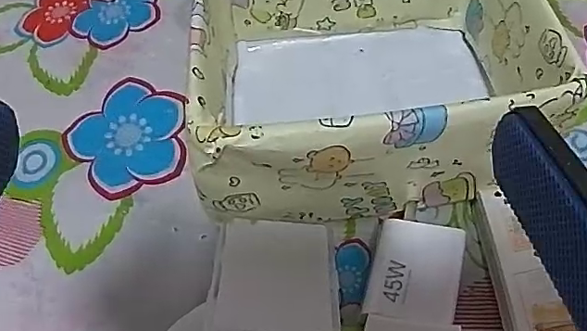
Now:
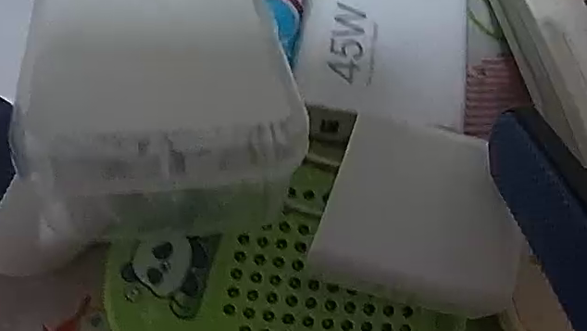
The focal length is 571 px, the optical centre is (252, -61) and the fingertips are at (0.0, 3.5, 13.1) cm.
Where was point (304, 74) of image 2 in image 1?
[368, 297]
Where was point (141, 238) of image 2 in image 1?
out of view
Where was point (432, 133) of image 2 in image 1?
[432, 326]
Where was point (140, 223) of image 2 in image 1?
out of view
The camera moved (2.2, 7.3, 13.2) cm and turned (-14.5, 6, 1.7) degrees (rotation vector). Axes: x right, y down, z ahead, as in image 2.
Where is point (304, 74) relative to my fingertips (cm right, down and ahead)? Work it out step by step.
Match in image 1: (368, 297)
Lens distortion: too large to triangulate
Depth by eye ≈ 13.9 cm
Right of the camera = (x - centre x) × depth / focal length = (304 - 252) × 13.9 / 571 = 1.3 cm
Down from the camera = (y - centre y) × depth / focal length = (74 - (-61)) × 13.9 / 571 = 3.3 cm
From the fingertips = (right, down, depth) - fingertips = (1.3, 3.3, 13.9) - (0.0, 3.5, 13.1) = (1.3, -0.2, 0.8) cm
Would the fingertips close on that exact spot? maybe
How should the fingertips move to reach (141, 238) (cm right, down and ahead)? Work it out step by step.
Match in image 1: out of view, so can't triangulate
Depth by eye ≈ 12.6 cm
Right of the camera ≈ -2.8 cm
Down from the camera ≈ 7.4 cm
From the fingertips = (right, down, depth) - fingertips = (-2.8, 7.4, 12.6) - (0.0, 3.5, 13.1) = (-2.8, 3.9, -0.5) cm
Would the fingertips close on that exact spot? no
